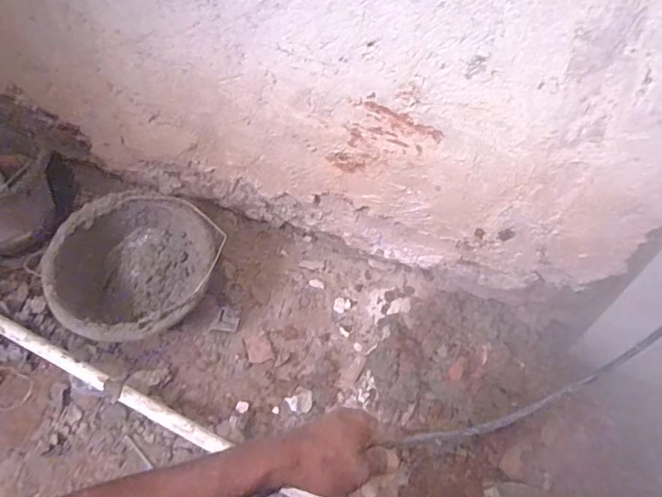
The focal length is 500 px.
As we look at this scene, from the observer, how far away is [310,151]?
31.23 inches

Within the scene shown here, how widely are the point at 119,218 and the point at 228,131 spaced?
0.245m

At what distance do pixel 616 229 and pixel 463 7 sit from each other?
1.269 ft

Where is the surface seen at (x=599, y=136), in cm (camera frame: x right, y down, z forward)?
(32.2, -13.4, 60.3)

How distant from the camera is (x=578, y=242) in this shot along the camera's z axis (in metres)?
0.748

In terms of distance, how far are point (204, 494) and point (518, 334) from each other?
2.296 feet

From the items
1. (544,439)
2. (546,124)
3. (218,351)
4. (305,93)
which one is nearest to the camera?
(546,124)

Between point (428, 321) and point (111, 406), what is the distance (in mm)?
544

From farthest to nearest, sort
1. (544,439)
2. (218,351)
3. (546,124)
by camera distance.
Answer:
(218,351) → (544,439) → (546,124)

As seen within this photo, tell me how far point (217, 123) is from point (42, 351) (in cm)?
46.2

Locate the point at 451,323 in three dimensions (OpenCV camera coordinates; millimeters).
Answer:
(212, 132, 896)

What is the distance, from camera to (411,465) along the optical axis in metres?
0.802

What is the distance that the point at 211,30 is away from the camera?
2.225ft

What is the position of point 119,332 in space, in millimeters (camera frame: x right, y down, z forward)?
(-313, 123, 748)

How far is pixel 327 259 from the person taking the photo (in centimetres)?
100.0

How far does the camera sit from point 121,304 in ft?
2.928

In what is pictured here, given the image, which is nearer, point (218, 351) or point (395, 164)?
point (395, 164)

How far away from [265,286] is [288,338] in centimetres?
11.4

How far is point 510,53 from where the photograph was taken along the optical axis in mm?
566

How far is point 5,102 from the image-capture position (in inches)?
40.68

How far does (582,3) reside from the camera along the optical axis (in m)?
0.502

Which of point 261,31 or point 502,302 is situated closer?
point 261,31

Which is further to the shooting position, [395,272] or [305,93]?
[395,272]
